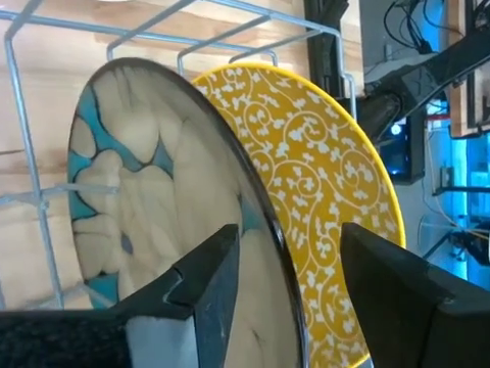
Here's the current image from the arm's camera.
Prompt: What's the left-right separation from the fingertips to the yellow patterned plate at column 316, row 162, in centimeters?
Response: Should be 1.8 centimeters right.

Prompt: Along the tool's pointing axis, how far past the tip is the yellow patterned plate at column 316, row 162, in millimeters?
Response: About 90 millimeters along the axis.

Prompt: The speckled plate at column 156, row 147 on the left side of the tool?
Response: yes

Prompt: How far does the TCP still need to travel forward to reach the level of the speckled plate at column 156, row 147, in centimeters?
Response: Around 7.0 centimeters to go.

